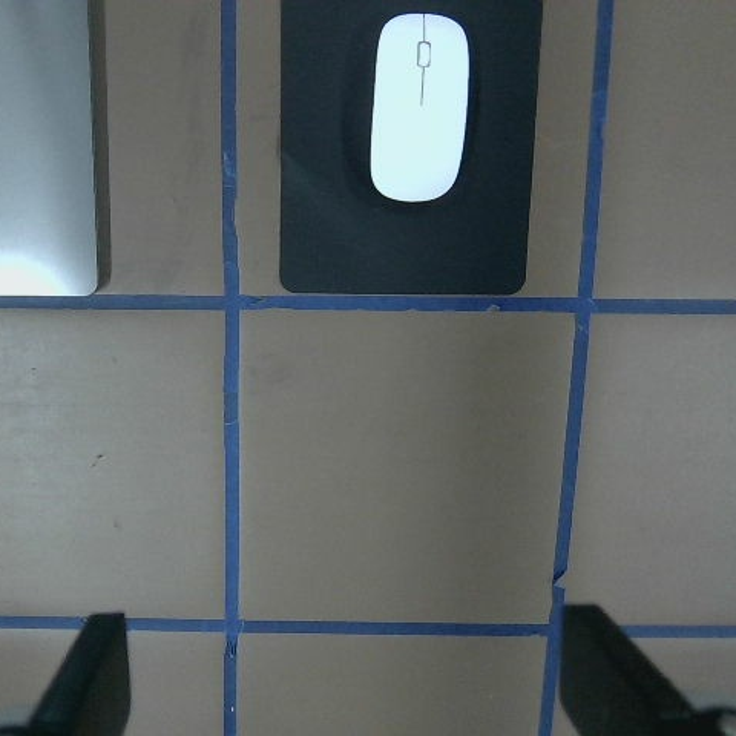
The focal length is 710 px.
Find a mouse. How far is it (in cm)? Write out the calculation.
Pixel: (422, 52)
Edges: (372, 104), (467, 111)
Apparent span = √((467 - 372)² + (111 - 104)²) = 95 px
True span ≈ 5.9 cm
Distance from the camera = focal length · true span / apparent span = 710 · 5.9 / 95 = 44.1 cm
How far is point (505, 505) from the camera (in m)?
0.509
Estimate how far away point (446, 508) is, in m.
0.510
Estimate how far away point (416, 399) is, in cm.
49.6
